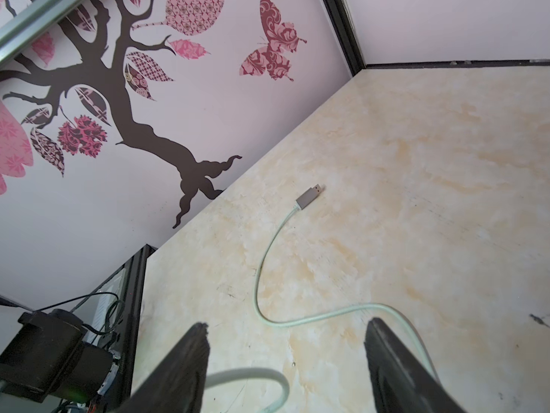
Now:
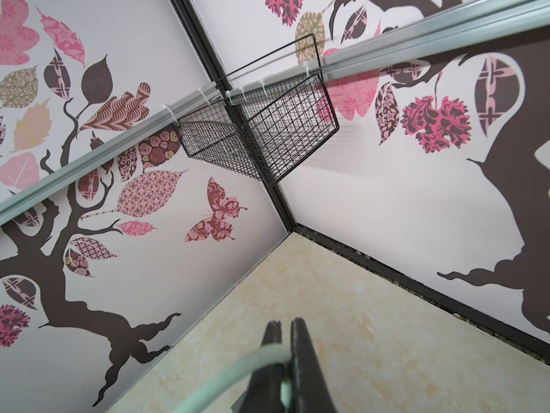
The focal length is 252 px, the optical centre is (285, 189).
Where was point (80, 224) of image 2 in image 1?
[132, 36]
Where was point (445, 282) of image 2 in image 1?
out of view
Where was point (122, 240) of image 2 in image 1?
[176, 62]
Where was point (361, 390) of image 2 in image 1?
[461, 164]
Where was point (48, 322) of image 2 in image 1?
[123, 141]
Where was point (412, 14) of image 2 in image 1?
out of view
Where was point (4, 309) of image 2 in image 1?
[83, 119]
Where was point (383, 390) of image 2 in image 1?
[496, 158]
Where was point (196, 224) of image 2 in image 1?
[251, 53]
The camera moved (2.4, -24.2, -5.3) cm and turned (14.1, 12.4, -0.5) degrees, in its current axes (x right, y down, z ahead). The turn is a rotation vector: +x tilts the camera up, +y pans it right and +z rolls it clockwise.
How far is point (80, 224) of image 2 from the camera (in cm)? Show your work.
Match in image 1: (132, 36)
Lens distortion: small, but non-square pixels can throw off triangulation
Depth ≈ 54.1 cm
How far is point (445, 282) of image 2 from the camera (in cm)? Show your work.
Match in image 1: out of view, so can't triangulate
Depth ≈ 46.2 cm
